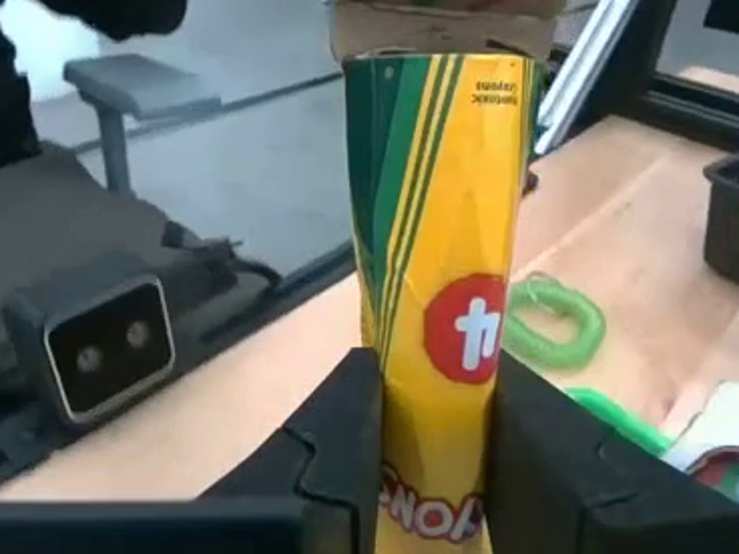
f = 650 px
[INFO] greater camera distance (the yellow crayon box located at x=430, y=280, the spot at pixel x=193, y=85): The spot at pixel x=193, y=85.
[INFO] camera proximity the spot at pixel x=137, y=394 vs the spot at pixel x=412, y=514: The spot at pixel x=412, y=514.
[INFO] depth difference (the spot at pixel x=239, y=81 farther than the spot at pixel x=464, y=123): 234.7 cm.
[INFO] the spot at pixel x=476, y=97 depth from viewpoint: 7.6 cm.
